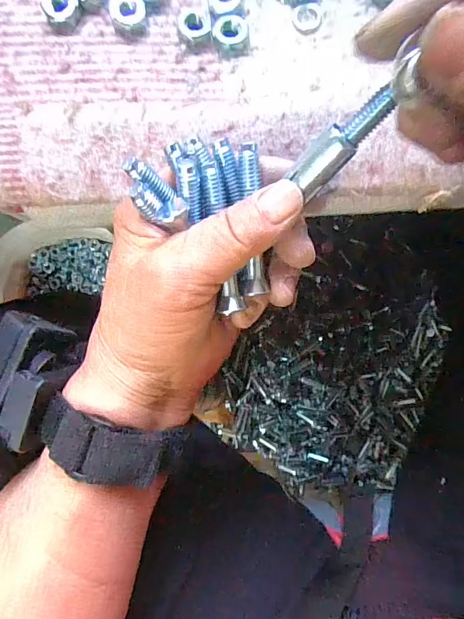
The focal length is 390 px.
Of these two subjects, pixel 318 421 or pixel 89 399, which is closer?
pixel 89 399

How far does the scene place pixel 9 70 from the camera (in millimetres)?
186

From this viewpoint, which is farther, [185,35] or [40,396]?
[185,35]

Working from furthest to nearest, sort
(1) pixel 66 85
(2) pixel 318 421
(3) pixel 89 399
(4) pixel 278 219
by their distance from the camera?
(2) pixel 318 421 → (1) pixel 66 85 → (3) pixel 89 399 → (4) pixel 278 219

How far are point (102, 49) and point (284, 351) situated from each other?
443 mm

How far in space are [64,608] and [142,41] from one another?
0.261 meters

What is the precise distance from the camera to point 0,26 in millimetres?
191

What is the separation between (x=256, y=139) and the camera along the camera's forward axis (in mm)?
187

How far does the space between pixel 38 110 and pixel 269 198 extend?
0.122m

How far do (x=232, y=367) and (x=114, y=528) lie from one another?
18.01 inches

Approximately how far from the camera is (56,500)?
16.3cm

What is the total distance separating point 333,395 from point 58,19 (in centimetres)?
51.6

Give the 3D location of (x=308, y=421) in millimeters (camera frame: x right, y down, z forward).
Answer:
(113, 167, 582)

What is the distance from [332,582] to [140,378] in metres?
0.248

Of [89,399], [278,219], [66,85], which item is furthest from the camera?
[66,85]

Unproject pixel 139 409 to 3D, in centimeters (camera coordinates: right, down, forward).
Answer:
(-3.8, 4.1, 16.2)

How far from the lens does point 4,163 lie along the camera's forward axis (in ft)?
0.592

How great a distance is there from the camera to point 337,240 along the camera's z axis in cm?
60.4

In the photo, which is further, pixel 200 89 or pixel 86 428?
pixel 200 89

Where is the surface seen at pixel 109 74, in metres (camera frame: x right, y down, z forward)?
(-0.059, -0.112, 0.188)

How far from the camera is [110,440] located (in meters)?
0.158

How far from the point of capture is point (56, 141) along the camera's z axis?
18.2 cm

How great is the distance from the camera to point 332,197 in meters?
0.217
